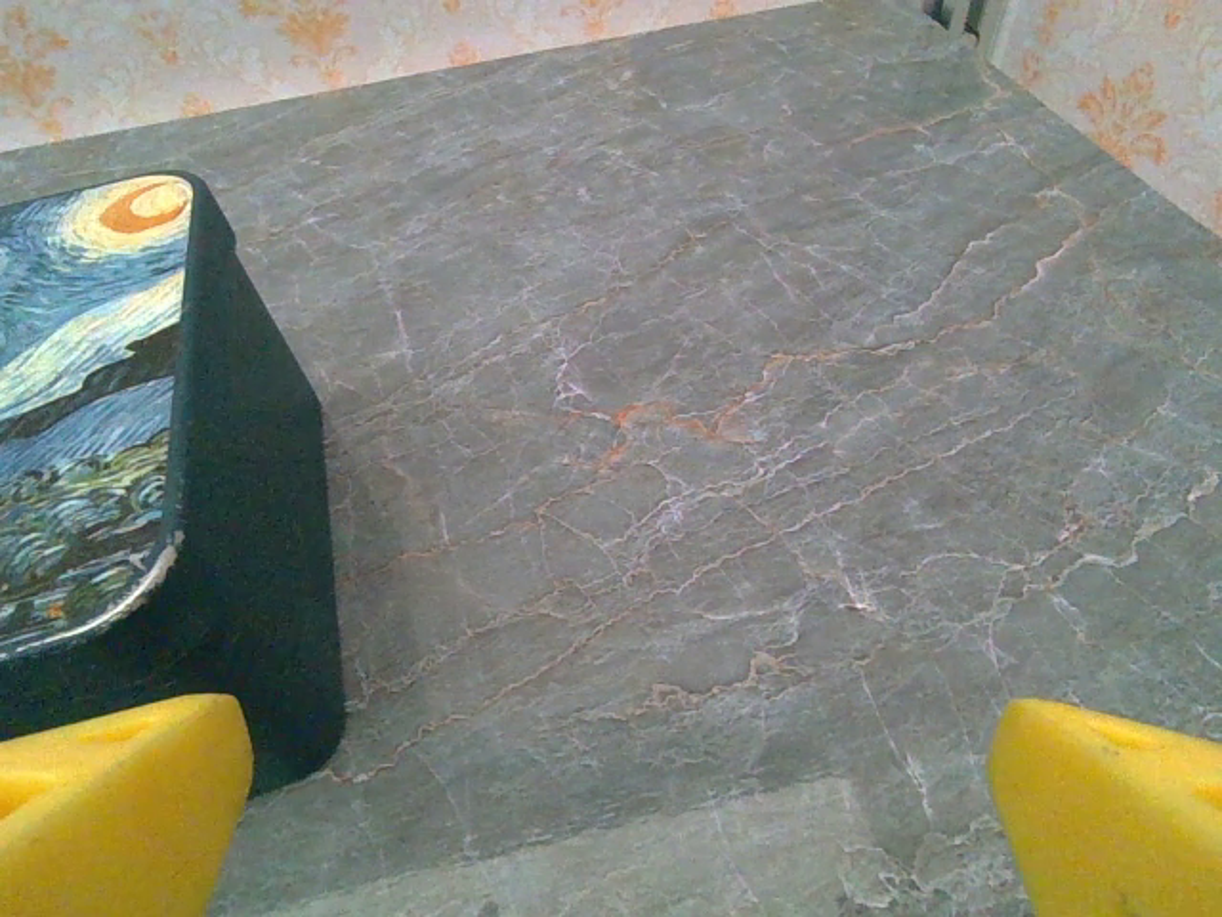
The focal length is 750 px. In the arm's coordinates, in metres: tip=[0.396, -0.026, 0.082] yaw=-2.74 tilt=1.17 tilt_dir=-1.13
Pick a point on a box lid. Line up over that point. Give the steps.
Box lid: pixel (96, 258)
Spot straight below the gripper: (658, 857)
Error right in the image: about -0.110 m
Error up in the image: about 0.099 m
Image right, in the arm's axes = (cos(yaw), sin(yaw)) = (cos(-2.74), sin(-2.74)) = (-0.920, -0.391)
Image up, in the arm's axes = (-sin(yaw), cos(yaw)) = (0.391, -0.920)
Move = error right * image right + error up * image up = -0.110 * (-0.920, -0.391) + 0.099 * (0.391, -0.920) = (0.140, -0.048) m
New position = tip + move = (0.396, -0.026) + (0.140, -0.048) = (0.536, -0.074) m
Length of the move = sqrt(0.140^2 + (-0.048)^2) = 0.148 m
Lined up before the move (within 0.02 m)? 0.148 >= 0.02, so no
